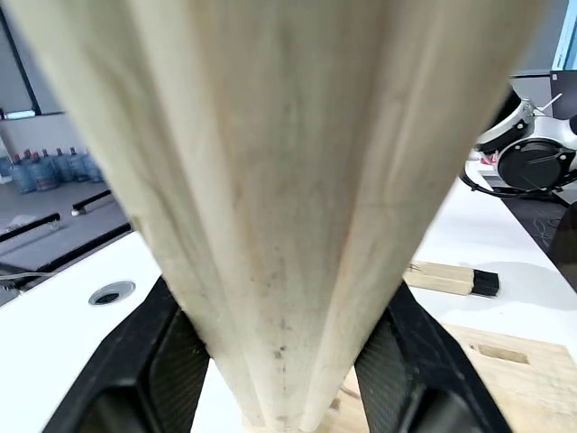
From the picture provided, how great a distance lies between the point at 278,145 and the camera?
0.127 ft

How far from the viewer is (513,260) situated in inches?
16.22

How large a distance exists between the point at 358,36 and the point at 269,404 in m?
0.099

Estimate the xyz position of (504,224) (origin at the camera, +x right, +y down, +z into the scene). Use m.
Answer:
(0.405, -0.022, 0.514)

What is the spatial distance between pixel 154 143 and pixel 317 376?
0.068 m

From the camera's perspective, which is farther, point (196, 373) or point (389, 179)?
point (196, 373)

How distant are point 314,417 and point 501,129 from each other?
0.359m

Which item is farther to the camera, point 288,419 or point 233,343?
point 288,419

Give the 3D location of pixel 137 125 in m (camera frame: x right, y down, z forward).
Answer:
(-0.022, -0.016, 0.039)

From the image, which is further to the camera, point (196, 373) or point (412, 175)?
point (196, 373)

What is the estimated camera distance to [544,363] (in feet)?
0.707

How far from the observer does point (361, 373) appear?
0.072 m

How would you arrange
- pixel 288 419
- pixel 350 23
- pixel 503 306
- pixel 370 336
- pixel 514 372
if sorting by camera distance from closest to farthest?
pixel 350 23 → pixel 370 336 → pixel 288 419 → pixel 514 372 → pixel 503 306

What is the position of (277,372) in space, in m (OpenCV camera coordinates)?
(-0.003, 0.036, 0.073)

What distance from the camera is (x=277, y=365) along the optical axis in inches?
2.80

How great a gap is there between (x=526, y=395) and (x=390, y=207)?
0.809 ft

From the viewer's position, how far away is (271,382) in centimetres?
7.9

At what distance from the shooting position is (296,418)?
3.76 inches

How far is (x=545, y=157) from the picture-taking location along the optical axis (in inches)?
11.47

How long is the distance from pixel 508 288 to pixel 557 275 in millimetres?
84

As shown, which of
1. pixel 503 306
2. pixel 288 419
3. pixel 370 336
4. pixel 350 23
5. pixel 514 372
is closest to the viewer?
pixel 350 23

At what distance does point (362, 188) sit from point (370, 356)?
0.148 feet

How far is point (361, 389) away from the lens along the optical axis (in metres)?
0.071
